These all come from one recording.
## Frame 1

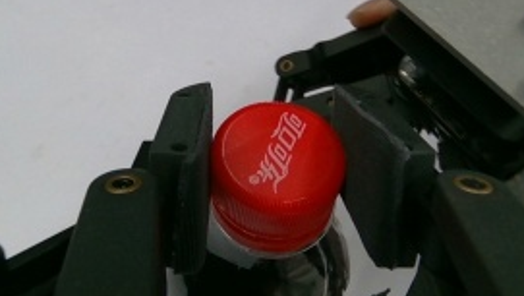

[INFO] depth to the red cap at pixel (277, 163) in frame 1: 9.0 cm
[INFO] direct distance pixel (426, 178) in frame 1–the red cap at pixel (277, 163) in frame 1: 2.9 cm
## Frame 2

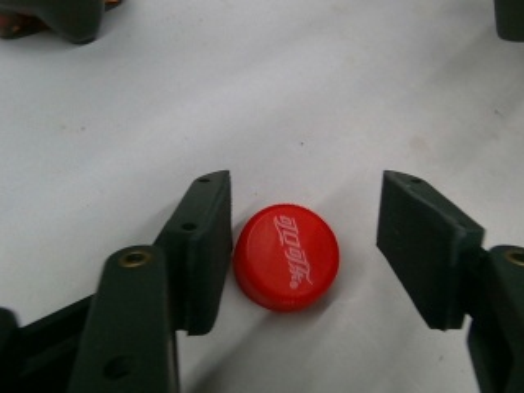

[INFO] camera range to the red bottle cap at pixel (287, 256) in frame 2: 9.1 cm
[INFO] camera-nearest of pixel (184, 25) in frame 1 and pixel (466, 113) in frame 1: Pixel (466, 113) in frame 1
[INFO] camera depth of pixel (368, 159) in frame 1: 9.0 cm
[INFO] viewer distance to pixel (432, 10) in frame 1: 10.1 cm
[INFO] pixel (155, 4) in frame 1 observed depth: 39.0 cm
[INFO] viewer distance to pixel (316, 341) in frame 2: 9.8 cm
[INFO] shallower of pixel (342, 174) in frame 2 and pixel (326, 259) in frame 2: Pixel (326, 259) in frame 2
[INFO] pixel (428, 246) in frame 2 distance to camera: 7.3 cm
